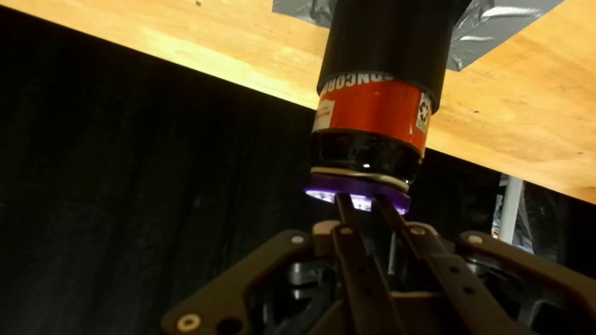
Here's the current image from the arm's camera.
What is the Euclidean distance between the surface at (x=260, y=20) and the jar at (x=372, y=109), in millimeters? Approx. 175 millimeters
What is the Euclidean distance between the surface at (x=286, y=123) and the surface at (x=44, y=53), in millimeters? Approx. 383 millimeters
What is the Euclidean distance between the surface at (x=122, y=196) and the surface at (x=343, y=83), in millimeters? Approx. 493 millimeters
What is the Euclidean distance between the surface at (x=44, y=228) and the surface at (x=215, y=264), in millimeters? Approx. 257 millimeters
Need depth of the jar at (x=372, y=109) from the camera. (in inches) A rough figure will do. Approx. 6 inches
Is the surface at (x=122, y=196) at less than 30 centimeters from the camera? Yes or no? No
